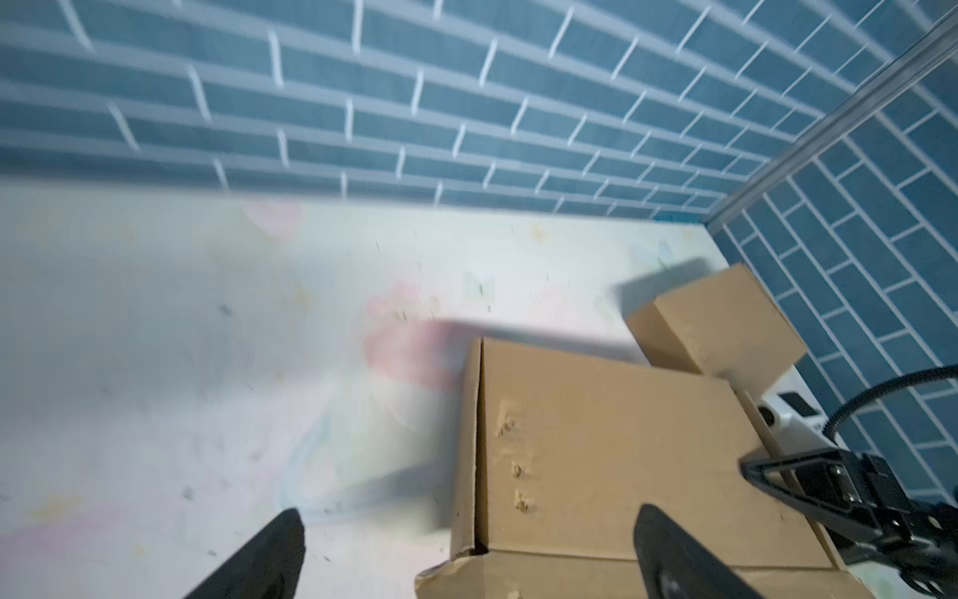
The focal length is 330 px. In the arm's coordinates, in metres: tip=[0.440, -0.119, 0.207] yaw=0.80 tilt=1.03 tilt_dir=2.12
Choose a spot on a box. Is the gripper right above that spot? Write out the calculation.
Box: at (587, 438)
Spot straight below the gripper: (359, 530)
Gap right in the picture ≈ 0.156 m
Gap up in the picture ≈ 0.058 m
Picture right, in the arm's axes = (cos(yaw), sin(yaw)) = (cos(0.80), sin(0.80)) = (0.697, 0.717)
Picture up, in the arm's axes = (-sin(yaw), cos(yaw)) = (-0.717, 0.697)
Move = gap right · picture right + gap up · picture up = 0.156 · (0.697, 0.717) + 0.058 · (-0.717, 0.697) = (0.067, 0.152) m
Goal = tip + move = (0.440, -0.119) + (0.067, 0.152) = (0.507, 0.033) m
Distance to move = √(0.067² + 0.152²) = 0.166 m
Lined up (within 0.02 m)? 0.166 ≥ 0.02, so no
